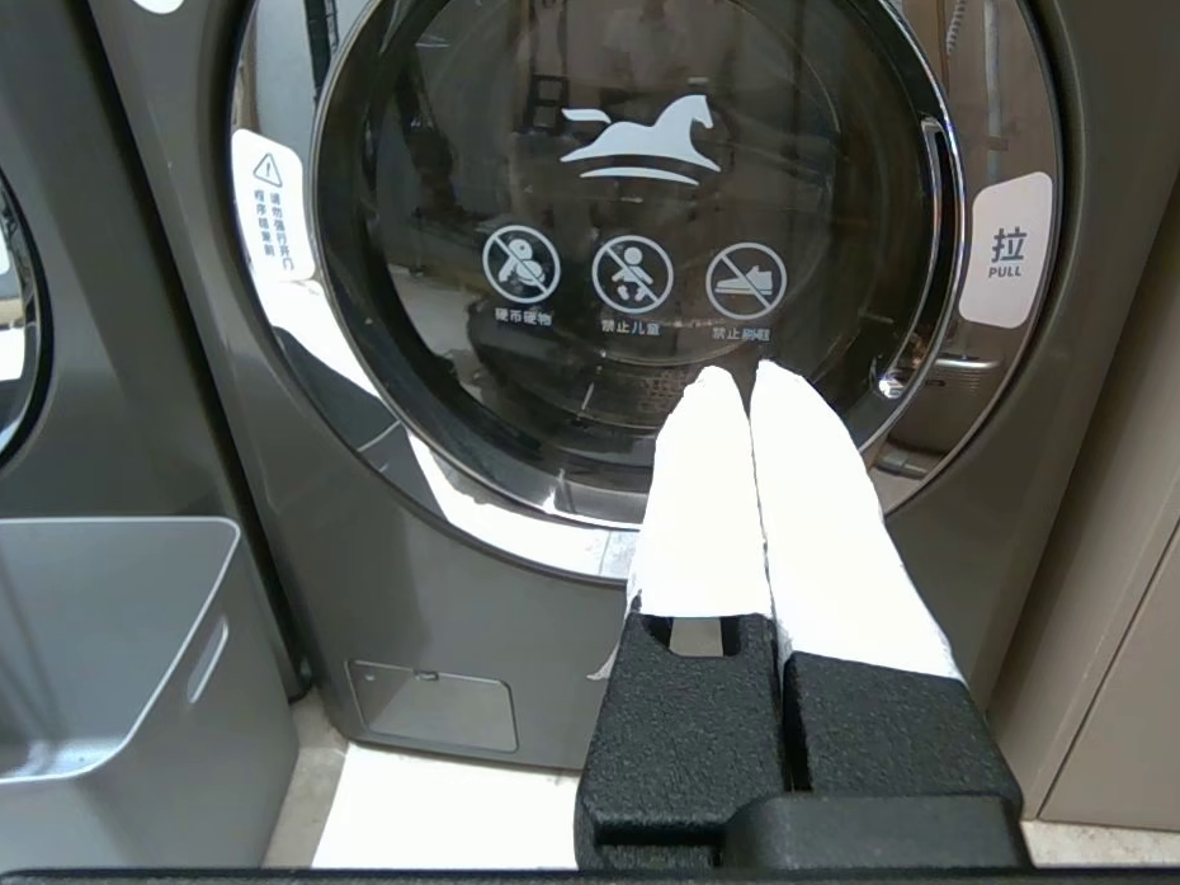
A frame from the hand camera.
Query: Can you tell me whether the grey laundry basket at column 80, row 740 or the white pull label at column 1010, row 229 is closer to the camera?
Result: The white pull label.
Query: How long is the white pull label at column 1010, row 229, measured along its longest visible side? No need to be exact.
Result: 4 inches.
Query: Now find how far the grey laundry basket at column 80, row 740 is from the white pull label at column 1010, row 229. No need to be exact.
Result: 40 inches.
